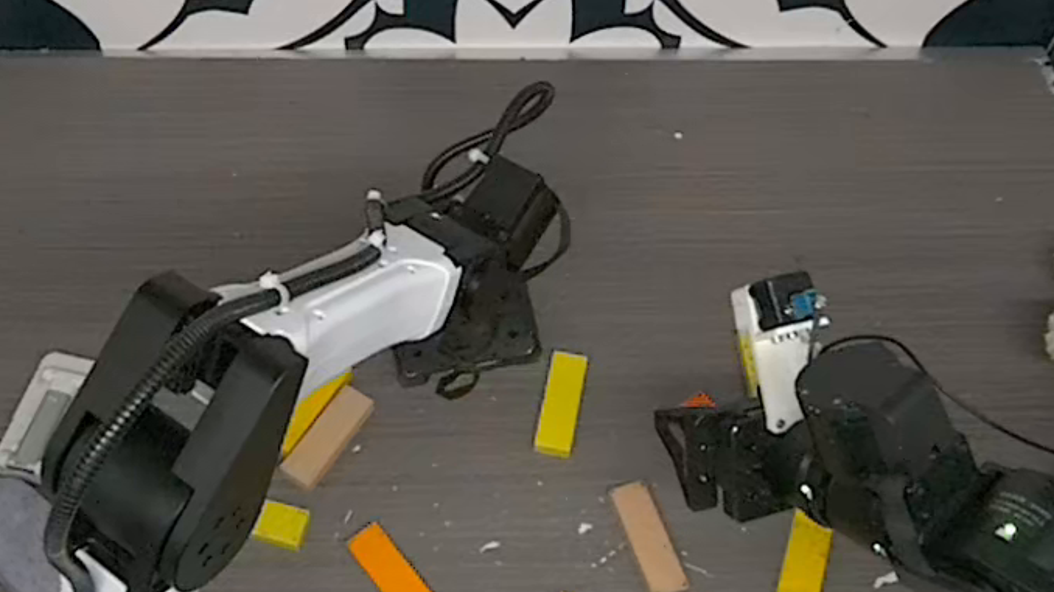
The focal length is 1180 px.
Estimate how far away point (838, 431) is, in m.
0.611
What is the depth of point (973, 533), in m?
0.579
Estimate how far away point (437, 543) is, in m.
0.911
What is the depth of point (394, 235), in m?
0.715
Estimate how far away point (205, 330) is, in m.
0.582
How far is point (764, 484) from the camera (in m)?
0.721
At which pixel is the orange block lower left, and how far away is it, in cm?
(376, 550), 89.6 cm
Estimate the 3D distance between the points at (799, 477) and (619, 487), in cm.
25.8
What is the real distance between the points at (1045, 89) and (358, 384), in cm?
79.4
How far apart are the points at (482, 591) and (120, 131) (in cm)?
61.3
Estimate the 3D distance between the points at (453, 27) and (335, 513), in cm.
54.3
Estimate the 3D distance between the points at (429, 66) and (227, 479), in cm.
76.5
